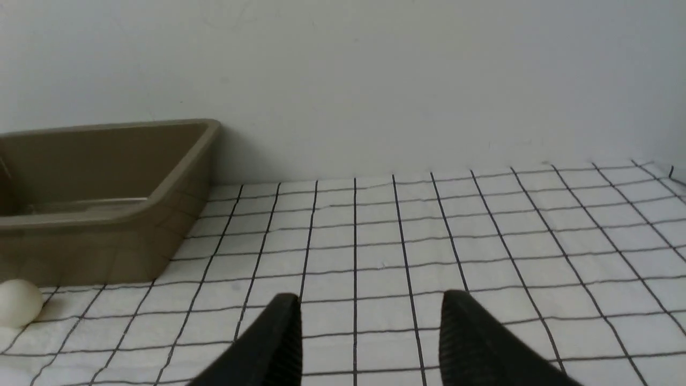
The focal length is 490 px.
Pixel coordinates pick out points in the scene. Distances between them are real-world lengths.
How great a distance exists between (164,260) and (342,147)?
0.860 ft

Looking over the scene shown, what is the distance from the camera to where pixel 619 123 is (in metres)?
0.62

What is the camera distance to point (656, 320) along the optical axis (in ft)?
1.28

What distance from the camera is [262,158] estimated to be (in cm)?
64.5

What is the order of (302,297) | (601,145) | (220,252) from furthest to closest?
(601,145) → (220,252) → (302,297)

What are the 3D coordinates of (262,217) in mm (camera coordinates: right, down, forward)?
(-109, 19, 584)

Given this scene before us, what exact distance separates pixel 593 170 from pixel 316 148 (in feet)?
1.16

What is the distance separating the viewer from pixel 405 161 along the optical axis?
648mm

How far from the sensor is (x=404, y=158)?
0.65m

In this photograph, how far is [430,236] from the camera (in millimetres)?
520

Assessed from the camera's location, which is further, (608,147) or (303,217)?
(608,147)

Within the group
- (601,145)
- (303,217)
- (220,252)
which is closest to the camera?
(220,252)

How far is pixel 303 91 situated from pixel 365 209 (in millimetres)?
164

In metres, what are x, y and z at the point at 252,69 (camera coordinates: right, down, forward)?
(-0.120, -0.158, 0.582)

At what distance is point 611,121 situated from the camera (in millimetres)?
615

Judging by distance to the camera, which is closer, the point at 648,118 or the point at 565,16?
the point at 565,16

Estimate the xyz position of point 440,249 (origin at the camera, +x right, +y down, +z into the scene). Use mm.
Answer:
(90, 48, 498)

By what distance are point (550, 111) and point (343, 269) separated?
13.35 inches

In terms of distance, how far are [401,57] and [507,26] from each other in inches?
4.85

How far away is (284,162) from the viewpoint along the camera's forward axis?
649mm

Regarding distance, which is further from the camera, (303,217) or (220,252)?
(303,217)

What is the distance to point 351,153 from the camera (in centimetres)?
64.2

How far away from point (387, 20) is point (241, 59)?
0.18 m
